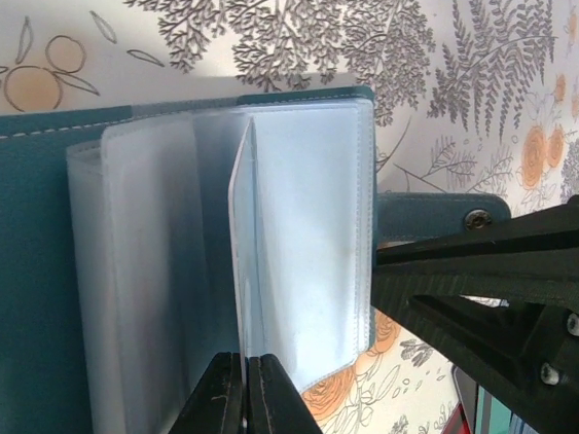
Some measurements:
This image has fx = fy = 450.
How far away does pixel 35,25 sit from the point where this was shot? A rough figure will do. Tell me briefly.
Approximately 3 inches.

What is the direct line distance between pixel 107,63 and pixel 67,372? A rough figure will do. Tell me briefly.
About 3 inches, straight-line.

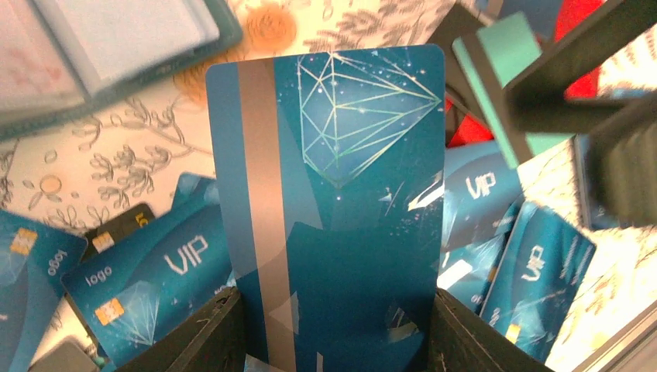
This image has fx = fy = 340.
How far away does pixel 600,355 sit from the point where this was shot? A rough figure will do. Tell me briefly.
Approximately 8 inches.

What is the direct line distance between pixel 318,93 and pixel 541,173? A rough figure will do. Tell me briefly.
About 8 inches, straight-line.

